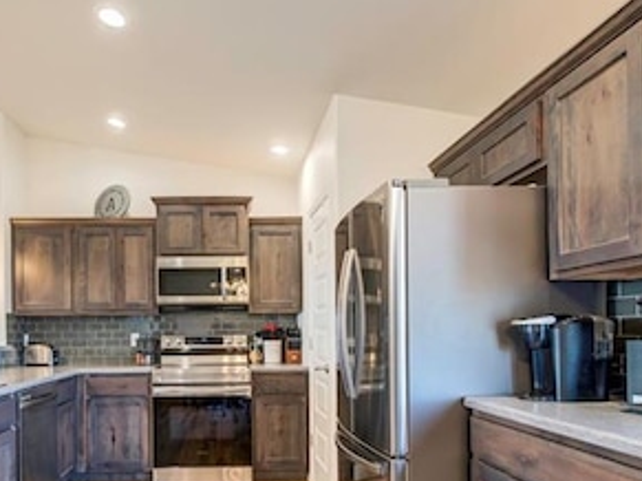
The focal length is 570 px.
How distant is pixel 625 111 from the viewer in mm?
1973

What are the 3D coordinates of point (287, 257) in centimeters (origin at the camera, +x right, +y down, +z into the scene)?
(-31, 16, 481)

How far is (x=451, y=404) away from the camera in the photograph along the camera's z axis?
219 cm

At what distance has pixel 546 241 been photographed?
237 cm

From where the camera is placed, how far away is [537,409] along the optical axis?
6.17ft

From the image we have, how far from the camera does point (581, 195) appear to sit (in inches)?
85.0

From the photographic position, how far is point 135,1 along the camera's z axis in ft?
8.99

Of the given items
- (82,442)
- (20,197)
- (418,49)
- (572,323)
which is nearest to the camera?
(572,323)

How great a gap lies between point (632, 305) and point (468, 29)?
1345 millimetres

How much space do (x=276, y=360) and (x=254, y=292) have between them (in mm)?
597

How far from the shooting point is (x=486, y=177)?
280 cm

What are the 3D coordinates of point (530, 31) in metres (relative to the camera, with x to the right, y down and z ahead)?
(0.85, -0.85, 2.75)

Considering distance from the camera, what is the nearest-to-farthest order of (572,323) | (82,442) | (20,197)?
1. (572,323)
2. (82,442)
3. (20,197)

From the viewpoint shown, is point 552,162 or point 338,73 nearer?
point 552,162

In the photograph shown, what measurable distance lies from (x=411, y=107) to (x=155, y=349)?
277cm

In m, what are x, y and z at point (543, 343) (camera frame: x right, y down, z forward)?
(0.76, 0.38, 2.12)

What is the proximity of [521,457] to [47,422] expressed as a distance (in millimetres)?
2822

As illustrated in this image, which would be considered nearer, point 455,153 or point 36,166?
point 455,153

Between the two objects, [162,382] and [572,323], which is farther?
[162,382]

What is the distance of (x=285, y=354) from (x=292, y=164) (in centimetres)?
163

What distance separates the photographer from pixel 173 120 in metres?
4.17

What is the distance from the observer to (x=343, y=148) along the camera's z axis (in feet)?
11.5

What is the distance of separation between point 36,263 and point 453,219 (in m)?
3.62
